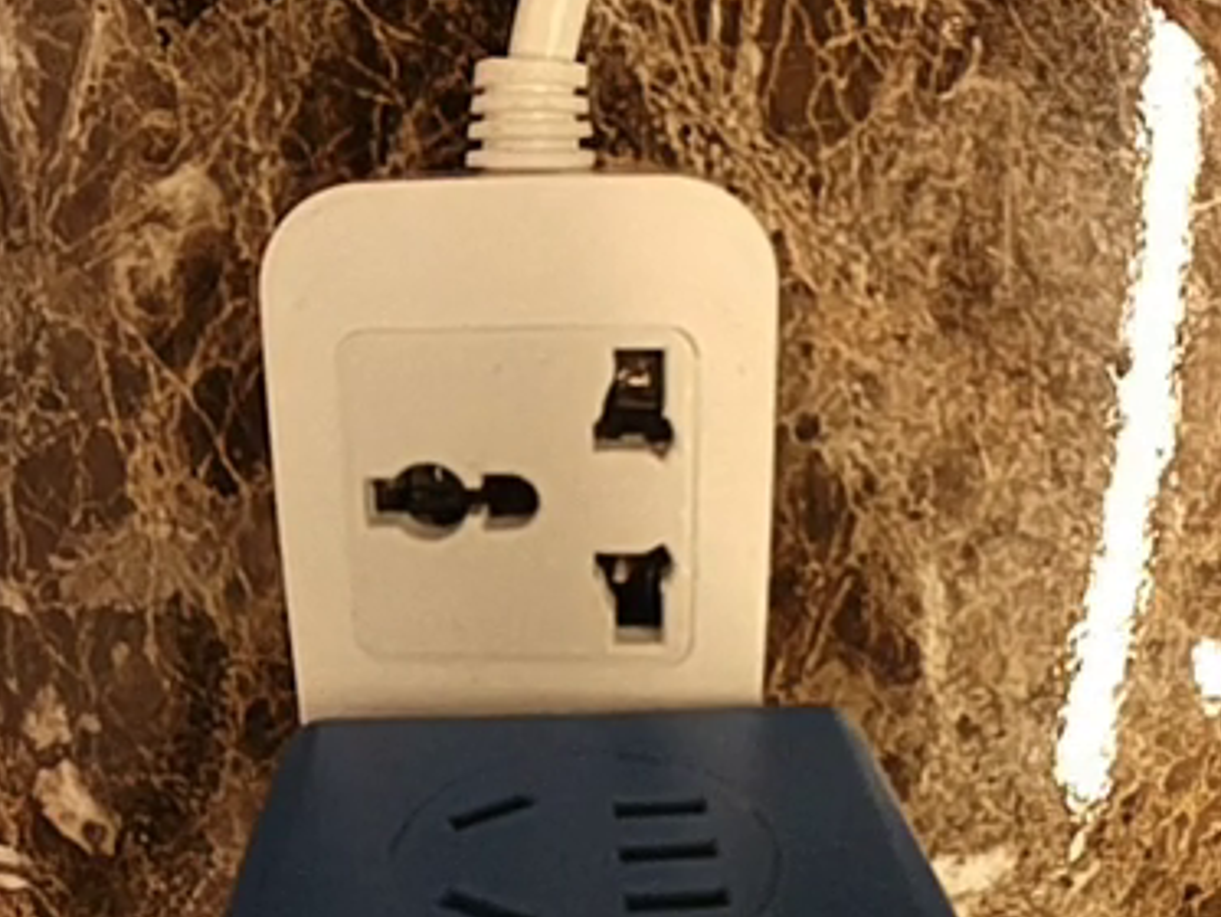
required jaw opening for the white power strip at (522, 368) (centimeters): 4.8
